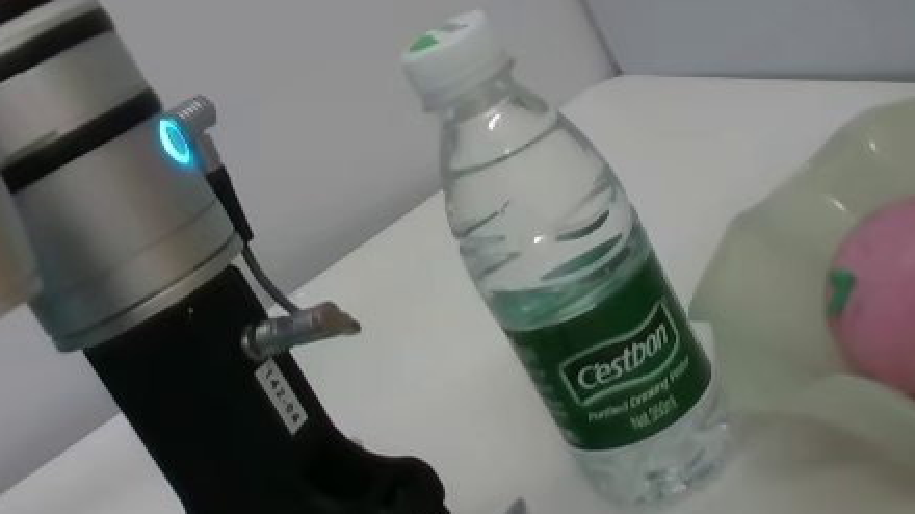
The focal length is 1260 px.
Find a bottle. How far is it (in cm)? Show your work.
Position in the image: (581, 284)
Edge pixels: (432, 30), (696, 486)
Size in the image = √((696 - 432)² + (486 - 30)²) = 527 px
Actual size ≈ 18.2 cm
Distance from the camera = focal length · actual size / size in the image = 1260 · 18.2 / 527 = 43.5 cm
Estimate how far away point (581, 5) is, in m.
0.884
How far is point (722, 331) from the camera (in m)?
0.423
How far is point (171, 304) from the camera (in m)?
0.322
